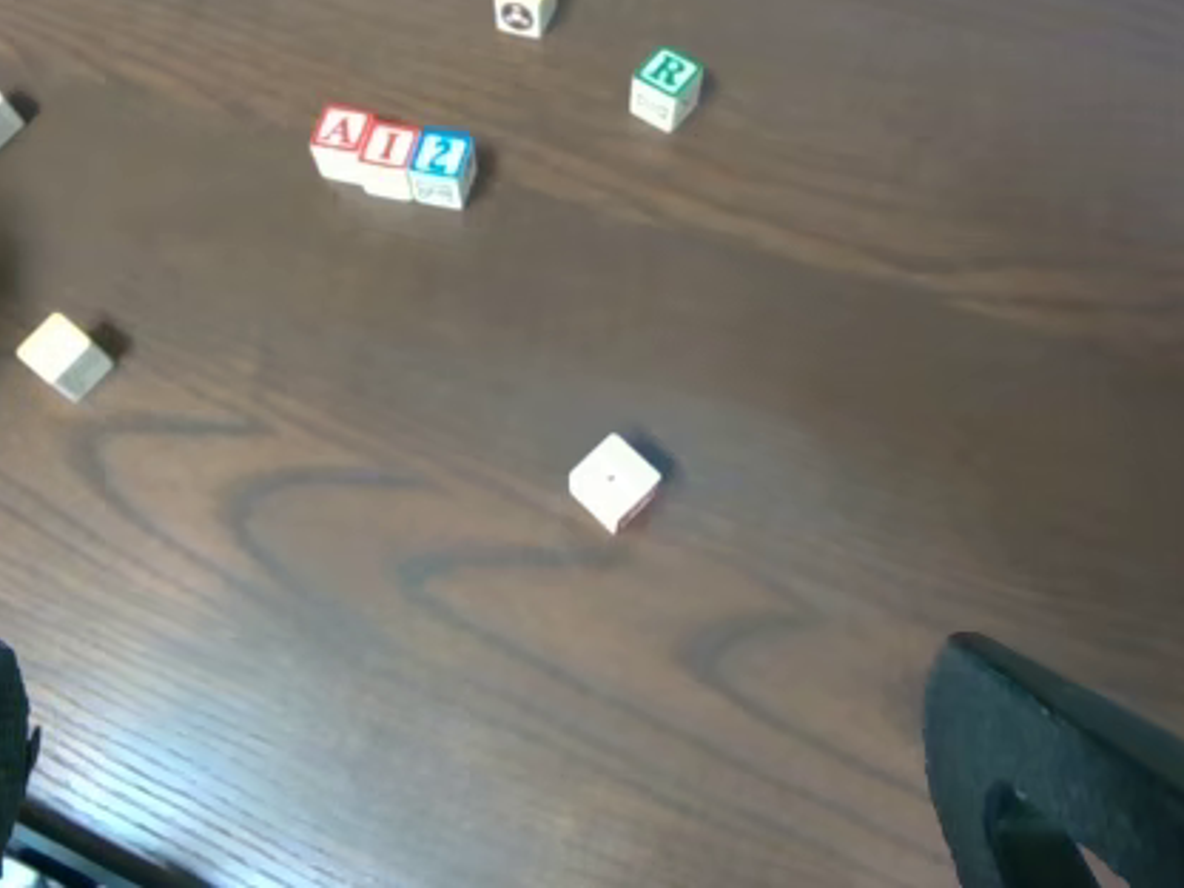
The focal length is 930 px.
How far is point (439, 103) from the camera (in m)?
0.56
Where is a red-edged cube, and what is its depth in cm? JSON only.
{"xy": [340, 135], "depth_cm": 51.9}
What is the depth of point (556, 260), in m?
0.51
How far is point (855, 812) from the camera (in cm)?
38.4
